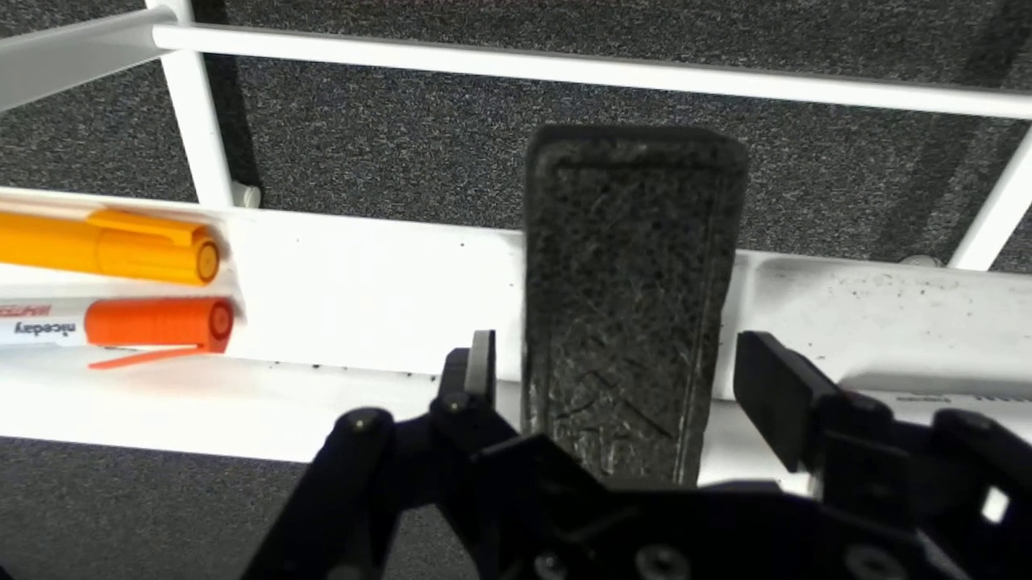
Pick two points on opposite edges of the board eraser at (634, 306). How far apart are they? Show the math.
True span ≈ 5.1 cm
Opposite edges: (524, 303), (721, 310)
Apparent span = sqrt((721 - 524)^2 + (310 - 303)^2) = 197 px
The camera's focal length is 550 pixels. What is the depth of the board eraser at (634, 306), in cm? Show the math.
Distance from the camera = focal length * true span / apparent span = 550 * 5.1 / 197 = 14.2 cm
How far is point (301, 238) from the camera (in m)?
0.172
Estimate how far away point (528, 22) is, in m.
0.846
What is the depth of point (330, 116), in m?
0.940
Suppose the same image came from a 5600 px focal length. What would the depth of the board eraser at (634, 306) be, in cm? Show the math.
Distance from the camera = focal length * true span / apparent span = 5600 * 5.1 / 197 = 145.0 cm
